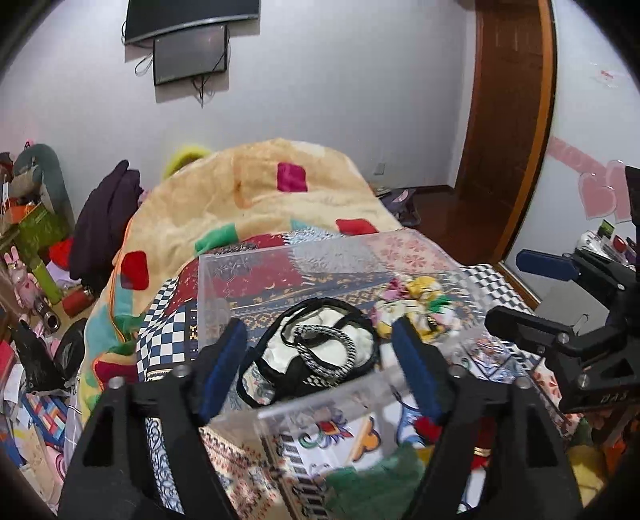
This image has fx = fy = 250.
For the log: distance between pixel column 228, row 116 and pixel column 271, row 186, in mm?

881

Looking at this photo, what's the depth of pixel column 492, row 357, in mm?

224

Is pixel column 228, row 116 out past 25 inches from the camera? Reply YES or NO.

YES

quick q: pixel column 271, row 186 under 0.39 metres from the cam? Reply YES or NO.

NO

